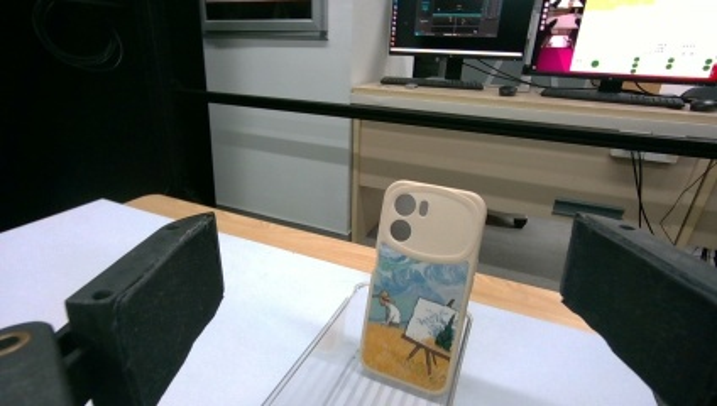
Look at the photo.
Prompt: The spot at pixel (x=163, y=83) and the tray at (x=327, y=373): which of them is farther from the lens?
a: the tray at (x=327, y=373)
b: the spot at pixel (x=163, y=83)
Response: b

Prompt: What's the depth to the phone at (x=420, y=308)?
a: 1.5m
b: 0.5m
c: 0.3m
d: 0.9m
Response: c

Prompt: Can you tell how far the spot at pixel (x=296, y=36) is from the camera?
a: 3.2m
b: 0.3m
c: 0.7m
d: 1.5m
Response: d

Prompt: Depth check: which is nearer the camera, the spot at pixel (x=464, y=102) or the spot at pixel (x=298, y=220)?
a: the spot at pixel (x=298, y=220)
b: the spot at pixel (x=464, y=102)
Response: b

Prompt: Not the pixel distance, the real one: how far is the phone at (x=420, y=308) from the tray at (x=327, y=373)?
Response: 0.1m

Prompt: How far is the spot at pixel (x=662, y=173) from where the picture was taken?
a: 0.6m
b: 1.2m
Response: b

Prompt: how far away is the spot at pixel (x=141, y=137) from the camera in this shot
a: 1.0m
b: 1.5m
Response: b

